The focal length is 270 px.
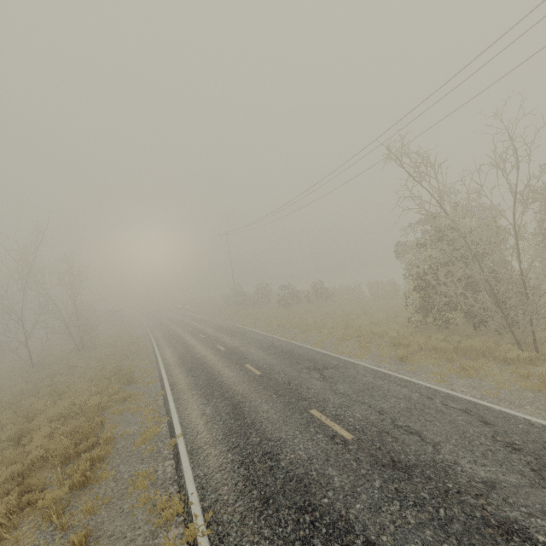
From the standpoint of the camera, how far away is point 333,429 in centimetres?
700

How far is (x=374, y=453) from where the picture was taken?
591 cm

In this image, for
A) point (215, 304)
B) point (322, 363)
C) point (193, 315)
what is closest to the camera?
point (322, 363)

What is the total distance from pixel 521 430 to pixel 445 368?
3941mm

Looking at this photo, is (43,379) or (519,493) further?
(43,379)

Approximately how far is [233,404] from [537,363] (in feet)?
33.3

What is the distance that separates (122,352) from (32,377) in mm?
5781

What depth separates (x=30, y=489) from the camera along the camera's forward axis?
715 cm

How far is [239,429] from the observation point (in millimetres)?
7887

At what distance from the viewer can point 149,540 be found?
16.9ft

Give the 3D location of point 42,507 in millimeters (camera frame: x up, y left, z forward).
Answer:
(-5653, 5570, 6590)

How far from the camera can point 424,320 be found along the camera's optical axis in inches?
530

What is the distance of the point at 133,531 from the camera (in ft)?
17.7

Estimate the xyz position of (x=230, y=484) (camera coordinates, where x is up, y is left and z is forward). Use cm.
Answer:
(-456, 91, 589)

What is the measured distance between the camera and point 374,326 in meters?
16.9

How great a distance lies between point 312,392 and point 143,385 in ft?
31.1

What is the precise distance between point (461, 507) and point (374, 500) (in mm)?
1345

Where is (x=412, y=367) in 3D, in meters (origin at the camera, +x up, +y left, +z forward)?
(-3.53, -5.22, 10.21)

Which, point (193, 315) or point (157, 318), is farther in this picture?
point (157, 318)

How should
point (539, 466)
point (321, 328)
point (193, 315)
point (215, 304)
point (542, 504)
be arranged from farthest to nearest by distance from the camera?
point (215, 304)
point (193, 315)
point (321, 328)
point (539, 466)
point (542, 504)

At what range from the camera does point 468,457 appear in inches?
211

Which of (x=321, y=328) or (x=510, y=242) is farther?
(x=510, y=242)

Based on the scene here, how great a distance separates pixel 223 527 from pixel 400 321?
14923mm
